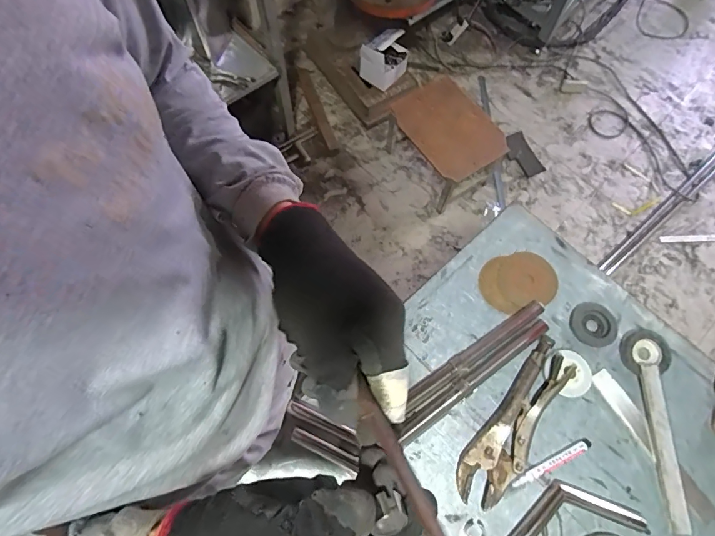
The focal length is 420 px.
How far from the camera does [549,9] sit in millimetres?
1902

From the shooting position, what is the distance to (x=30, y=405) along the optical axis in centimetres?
20.2

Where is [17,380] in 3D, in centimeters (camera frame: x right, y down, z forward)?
(-15.3, 5.1, 19.3)

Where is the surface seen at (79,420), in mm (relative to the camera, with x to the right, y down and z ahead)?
(-150, 83, 232)

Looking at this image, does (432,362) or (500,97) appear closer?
(432,362)

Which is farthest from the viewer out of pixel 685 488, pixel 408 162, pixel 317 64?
pixel 317 64

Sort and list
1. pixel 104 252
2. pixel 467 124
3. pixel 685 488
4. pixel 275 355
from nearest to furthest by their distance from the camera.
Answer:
pixel 104 252, pixel 275 355, pixel 685 488, pixel 467 124

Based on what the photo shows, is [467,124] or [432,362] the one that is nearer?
[432,362]

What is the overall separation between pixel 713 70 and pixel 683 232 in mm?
1007

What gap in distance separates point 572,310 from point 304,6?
207.1cm

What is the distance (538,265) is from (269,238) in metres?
0.437

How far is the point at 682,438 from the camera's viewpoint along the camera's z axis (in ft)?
1.747

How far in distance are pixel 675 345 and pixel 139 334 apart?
2.127 feet

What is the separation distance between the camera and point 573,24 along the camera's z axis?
207.0 centimetres

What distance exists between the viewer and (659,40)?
2.127 m

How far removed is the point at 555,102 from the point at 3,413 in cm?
220.5

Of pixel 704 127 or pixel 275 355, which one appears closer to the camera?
pixel 275 355

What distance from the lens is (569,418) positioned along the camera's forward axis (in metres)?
0.537

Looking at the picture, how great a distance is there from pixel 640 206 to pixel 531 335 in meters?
1.461

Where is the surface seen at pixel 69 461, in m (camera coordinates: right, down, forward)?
(-0.182, 0.123, 0.272)

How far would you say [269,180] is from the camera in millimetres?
340

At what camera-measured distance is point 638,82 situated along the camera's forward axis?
6.521 ft

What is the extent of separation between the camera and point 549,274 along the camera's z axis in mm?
611
